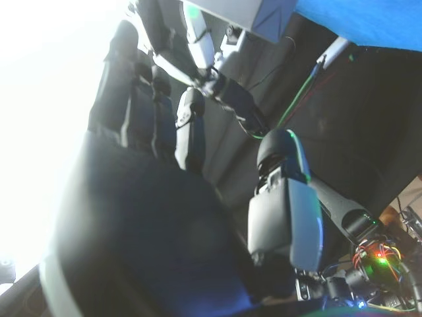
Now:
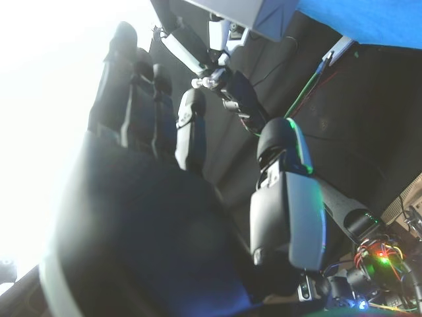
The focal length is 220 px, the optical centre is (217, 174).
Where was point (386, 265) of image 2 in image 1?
[385, 266]
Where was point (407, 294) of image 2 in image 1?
[405, 294]
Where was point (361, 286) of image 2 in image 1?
[359, 287]
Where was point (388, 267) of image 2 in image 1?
[386, 268]
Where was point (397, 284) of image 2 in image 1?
[396, 284]
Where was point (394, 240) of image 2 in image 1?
[392, 241]
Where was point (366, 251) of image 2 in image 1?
[365, 252]
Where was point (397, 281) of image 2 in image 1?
[396, 281]
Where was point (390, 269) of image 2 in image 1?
[388, 270]
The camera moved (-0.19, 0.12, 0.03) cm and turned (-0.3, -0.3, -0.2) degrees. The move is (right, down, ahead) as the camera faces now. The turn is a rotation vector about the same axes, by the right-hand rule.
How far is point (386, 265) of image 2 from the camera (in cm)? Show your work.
Match in image 1: (385, 266)
Lens distortion: too large to triangulate
Estimated depth ≈ 43.9 cm
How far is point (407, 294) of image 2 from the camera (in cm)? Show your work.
Match in image 1: (405, 294)
Lens distortion: too large to triangulate
Estimated depth ≈ 40.0 cm
